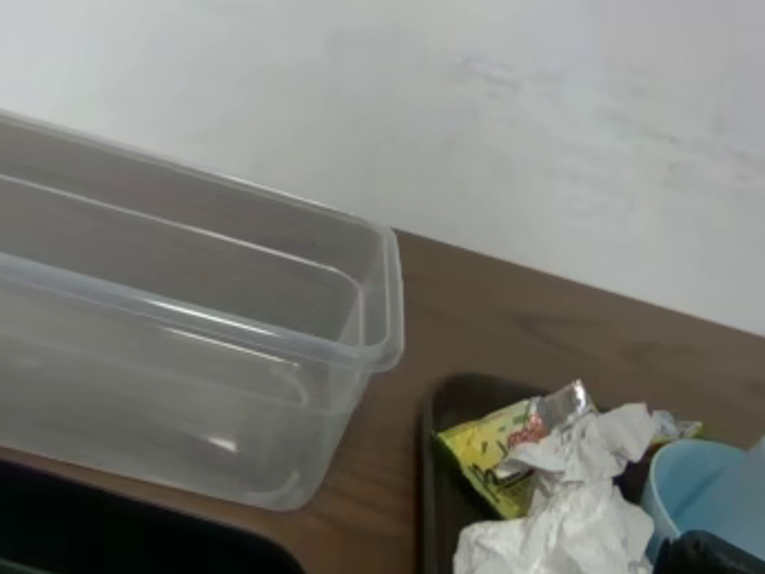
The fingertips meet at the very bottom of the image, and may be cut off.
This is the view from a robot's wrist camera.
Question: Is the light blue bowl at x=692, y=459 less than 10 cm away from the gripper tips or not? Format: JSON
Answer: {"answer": false}

